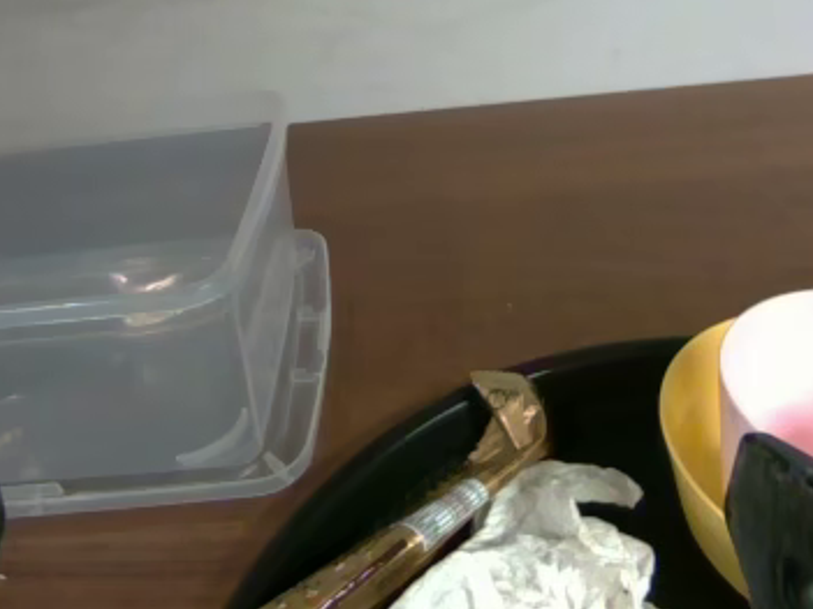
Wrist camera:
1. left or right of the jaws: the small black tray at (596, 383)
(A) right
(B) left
A
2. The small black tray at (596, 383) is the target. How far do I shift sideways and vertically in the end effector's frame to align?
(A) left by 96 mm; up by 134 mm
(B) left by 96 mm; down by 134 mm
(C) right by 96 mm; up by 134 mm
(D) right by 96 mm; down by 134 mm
D
